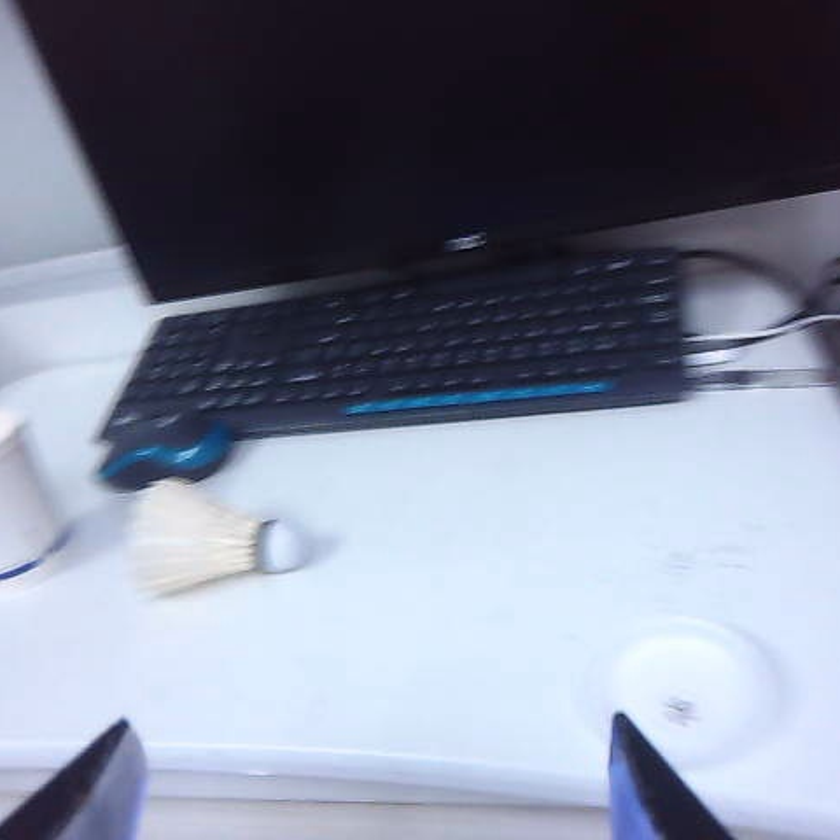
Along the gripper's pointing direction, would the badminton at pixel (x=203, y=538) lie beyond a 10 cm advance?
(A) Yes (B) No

A

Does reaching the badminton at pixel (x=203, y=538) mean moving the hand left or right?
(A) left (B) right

A

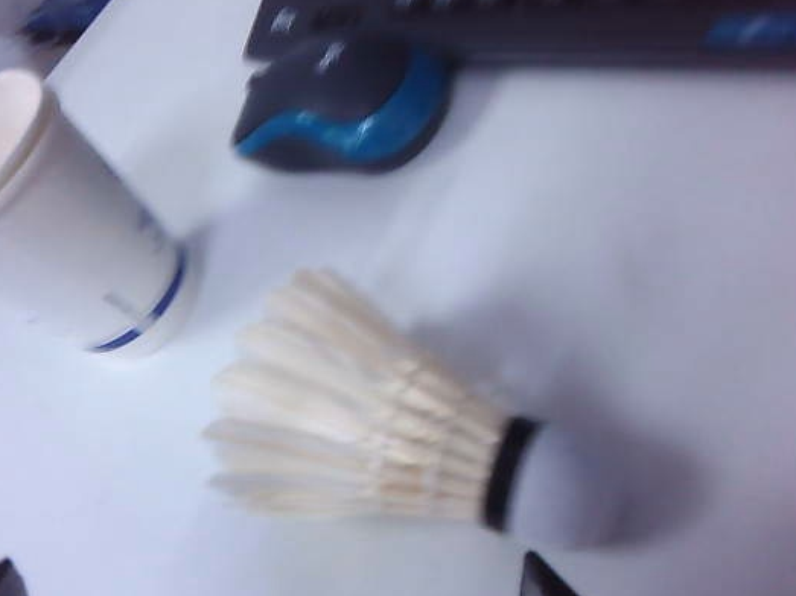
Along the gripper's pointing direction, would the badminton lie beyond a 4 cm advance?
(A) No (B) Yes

B

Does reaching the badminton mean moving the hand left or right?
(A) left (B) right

B

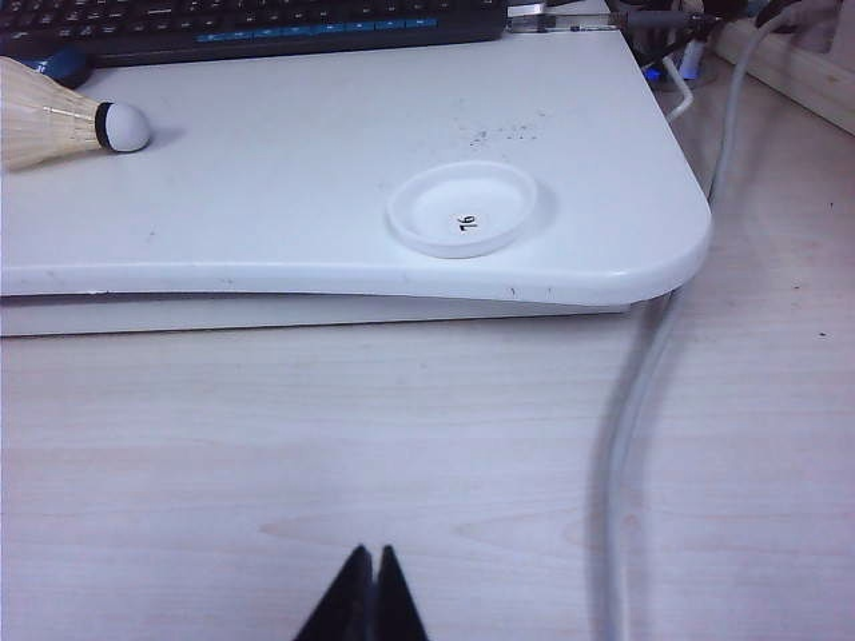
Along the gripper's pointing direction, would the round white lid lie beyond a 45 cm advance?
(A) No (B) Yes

A

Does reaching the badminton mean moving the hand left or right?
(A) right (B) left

B

